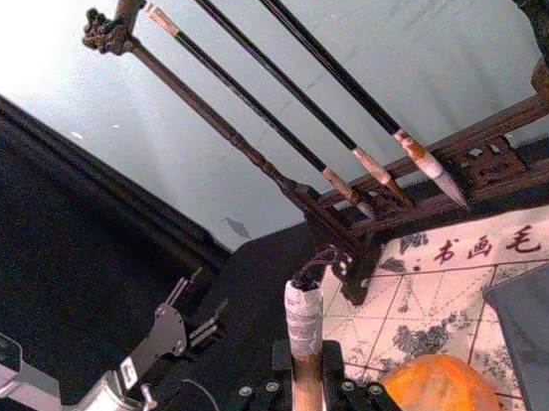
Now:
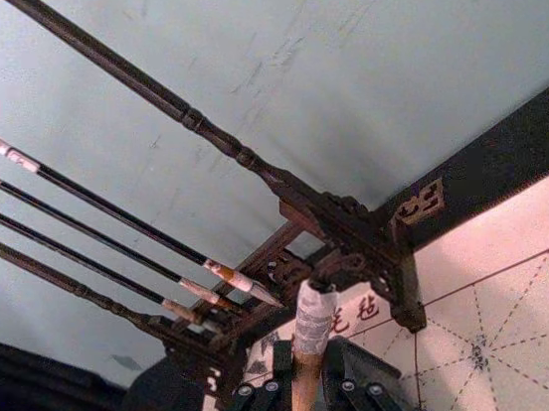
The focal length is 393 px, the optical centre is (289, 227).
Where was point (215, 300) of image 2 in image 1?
[385, 180]
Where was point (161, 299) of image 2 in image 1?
[323, 166]
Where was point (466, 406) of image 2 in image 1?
out of view
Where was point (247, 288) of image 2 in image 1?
[434, 174]
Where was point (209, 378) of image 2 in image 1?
[341, 262]
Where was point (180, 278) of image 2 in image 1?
[355, 146]
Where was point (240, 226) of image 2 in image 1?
[411, 108]
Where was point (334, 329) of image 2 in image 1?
[515, 247]
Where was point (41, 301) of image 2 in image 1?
[176, 150]
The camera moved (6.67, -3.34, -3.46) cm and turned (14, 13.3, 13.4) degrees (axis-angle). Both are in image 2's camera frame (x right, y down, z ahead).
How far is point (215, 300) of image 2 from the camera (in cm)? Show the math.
Same point in image 1: (385, 180)
Lens distortion: small
With the camera's turn undone = (385, 180) rotated by (-14, -13.3, -13.4) degrees = (290, 266)
Shift in x = 290 - 215 = 75 px
Pixels from centre = 290 - 289 = 1 px
Depth = (focal length · move right - pixels from centre · move ahead) / shift = (393 · 6.67 - 1 · (-3.46)) / 75 = (2621.31 - (-3.46)) / 75 = 2624.77 / 75 = 35.0 cm
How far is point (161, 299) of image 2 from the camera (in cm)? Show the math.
Same point in image 1: (323, 166)
Lens distortion: small
With the camera's turn undone = (323, 166) rotated by (-14, -13.3, -13.4) degrees = (228, 267)
Shift in x = 228 - 161 = 67 px
Pixels from centre = 228 - 289 = -61 px
Depth = (focal length · move right - pixels from centre · move ahead) / shift = (393 · 6.67 - (-61) · (-3.46)) / 67 = (2621.31 - 211.06) / 67 = 2410.25 / 67 = 36.0 cm
